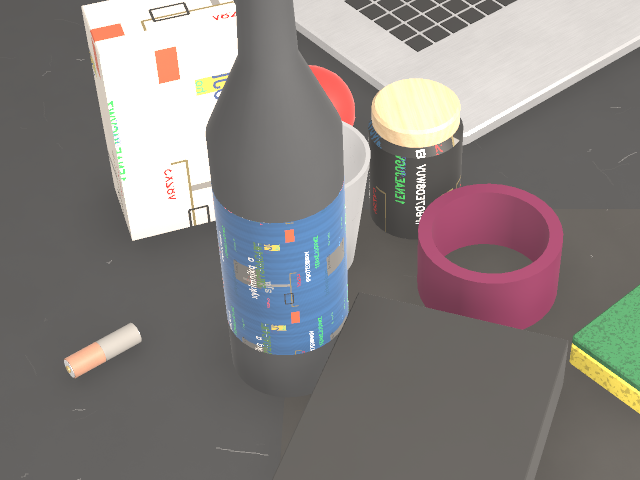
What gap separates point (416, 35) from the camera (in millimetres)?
1134

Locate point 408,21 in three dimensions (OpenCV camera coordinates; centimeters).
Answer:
(7.2, -17.8, 114.8)

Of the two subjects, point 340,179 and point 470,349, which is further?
point 470,349

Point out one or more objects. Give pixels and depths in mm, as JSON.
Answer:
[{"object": "box", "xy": [160, 102], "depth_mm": 918}, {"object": "jar", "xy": [412, 152], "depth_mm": 922}]

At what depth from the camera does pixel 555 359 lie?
0.842 meters

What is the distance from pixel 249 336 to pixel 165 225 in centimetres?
16.6

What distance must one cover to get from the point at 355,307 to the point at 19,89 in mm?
392

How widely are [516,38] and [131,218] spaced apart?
0.355m

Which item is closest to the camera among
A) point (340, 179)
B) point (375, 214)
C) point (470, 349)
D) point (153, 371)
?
point (340, 179)

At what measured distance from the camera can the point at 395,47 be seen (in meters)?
1.124

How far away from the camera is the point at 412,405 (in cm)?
82.1

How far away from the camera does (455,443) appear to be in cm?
80.0

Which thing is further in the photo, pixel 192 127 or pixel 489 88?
pixel 489 88

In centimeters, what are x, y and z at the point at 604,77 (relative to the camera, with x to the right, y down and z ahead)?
(22.3, -12.7, 110.6)

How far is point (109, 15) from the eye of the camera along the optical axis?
2.992 feet

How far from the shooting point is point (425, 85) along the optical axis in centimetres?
94.4

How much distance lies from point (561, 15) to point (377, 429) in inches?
18.68

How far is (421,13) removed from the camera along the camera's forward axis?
1.156m
